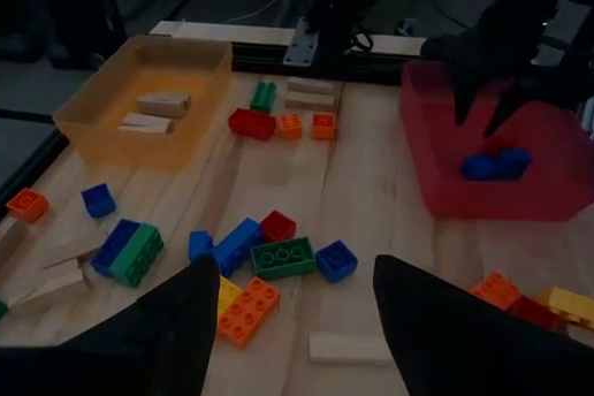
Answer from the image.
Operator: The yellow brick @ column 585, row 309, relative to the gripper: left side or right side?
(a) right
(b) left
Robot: a
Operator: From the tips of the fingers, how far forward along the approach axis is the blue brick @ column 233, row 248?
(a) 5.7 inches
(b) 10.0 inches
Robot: b
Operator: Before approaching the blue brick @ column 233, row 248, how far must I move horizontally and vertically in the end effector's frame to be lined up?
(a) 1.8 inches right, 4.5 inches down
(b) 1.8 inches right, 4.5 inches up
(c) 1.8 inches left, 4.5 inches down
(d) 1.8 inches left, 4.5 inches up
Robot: c
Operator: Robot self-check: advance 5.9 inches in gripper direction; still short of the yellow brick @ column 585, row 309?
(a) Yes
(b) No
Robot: a
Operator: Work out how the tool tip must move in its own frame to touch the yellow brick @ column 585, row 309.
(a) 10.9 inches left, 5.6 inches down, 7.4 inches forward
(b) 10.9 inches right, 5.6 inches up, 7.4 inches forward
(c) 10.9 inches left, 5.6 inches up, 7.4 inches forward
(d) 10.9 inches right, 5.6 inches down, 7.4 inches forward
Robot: d
